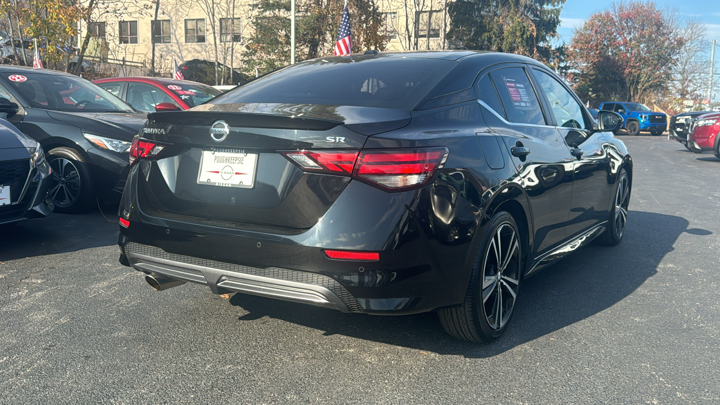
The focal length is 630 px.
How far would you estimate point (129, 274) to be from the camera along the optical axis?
4.70m

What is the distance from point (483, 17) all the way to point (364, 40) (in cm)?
1534

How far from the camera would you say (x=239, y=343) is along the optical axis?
11.2 feet

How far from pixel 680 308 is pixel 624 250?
173cm

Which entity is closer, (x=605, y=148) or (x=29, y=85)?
(x=605, y=148)

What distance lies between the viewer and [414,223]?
9.36ft

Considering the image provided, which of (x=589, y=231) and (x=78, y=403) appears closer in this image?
(x=78, y=403)

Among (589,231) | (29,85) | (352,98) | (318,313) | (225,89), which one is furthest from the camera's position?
(225,89)

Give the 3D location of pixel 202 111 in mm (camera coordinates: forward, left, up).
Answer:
(3221, 803, 463)

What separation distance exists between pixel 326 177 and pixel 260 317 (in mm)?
1344

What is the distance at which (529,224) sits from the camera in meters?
3.80

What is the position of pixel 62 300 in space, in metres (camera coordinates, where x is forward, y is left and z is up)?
(4.08, 1.92, -0.63)

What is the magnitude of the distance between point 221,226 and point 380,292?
838 millimetres

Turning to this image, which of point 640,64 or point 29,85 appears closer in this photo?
point 29,85

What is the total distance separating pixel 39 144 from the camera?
5621mm

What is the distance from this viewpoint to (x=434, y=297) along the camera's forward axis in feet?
9.97

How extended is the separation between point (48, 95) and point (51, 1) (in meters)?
9.96

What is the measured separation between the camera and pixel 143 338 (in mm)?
3451

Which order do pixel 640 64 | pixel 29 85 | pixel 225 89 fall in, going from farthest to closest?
1. pixel 640 64
2. pixel 225 89
3. pixel 29 85

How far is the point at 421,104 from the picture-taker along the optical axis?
3211mm

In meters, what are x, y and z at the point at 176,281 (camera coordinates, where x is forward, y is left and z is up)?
(3.47, 1.01, -0.43)

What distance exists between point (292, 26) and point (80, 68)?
7480 millimetres

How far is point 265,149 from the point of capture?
2.96 m
